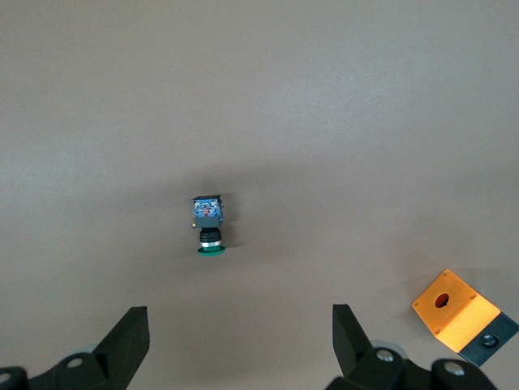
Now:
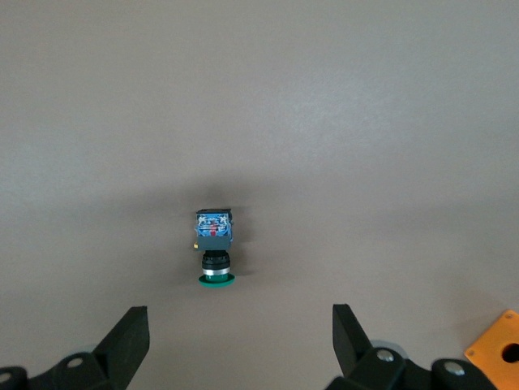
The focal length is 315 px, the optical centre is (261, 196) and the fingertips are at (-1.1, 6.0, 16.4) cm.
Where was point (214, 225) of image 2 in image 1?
[207, 208]
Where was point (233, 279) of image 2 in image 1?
[224, 249]
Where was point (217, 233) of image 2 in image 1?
[209, 214]
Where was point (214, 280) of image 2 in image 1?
[209, 250]
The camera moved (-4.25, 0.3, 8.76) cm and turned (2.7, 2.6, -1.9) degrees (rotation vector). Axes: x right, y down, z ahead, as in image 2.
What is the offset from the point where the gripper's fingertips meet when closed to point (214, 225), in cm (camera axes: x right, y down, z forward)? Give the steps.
In image 1: (207, 208)
Lens distortion: small
With the camera's turn undone = (207, 208) rotated by (-2.7, -2.6, 1.9) degrees = (191, 221)
Shift in x = 191 - 214 = -23 px
Pixels from centre = 191 - 261 = -70 px
Depth = (focal length * move right - pixels from centre * move ahead) / shift = (315 * (-4.25) - (-70) * 8.76) / (-23) = (-1338.75 - (-613.2)) / (-23) = -725.55 / (-23) = 31.5 cm
Right of the camera = (x - centre x) * depth / focal length = (214 - 261) * 31.5 / 315 = -4.7 cm
Down from the camera = (y - centre y) * depth / focal length = (225 - 196) * 31.5 / 315 = 2.9 cm
From the fingertips = (right, down, depth) - fingertips = (-4.7, 2.9, 31.5) - (-1.1, 6.0, 16.4) = (-3.6, -3.1, 15.1) cm
Would the fingertips close on that exact spot? no
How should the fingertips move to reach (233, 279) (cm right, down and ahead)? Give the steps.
In image 1: (224, 249)
Lens distortion: small
With the camera's turn undone = (224, 249) rotated by (-2.7, -2.6, 1.9) degrees = (207, 263)
Shift in x = 207 - 233 = -26 px
Pixels from centre = 207 - 261 = -54 px
Depth = (focal length * move right - pixels from centre * move ahead) / shift = (315 * (-4.25) - (-54) * 8.76) / (-26) = (-1338.75 - (-473.04)) / (-26) = -865.71 / (-26) = 33.3 cm
Right of the camera = (x - centre x) * depth / focal length = (233 - 261) * 33.3 / 315 = -3.0 cm
Down from the camera = (y - centre y) * depth / focal length = (279 - 196) * 33.3 / 315 = 8.8 cm
From the fingertips = (right, down, depth) - fingertips = (-3.0, 8.8, 33.3) - (-1.1, 6.0, 16.4) = (-1.9, 2.8, 16.9) cm
Would the fingertips close on that exact spot? no
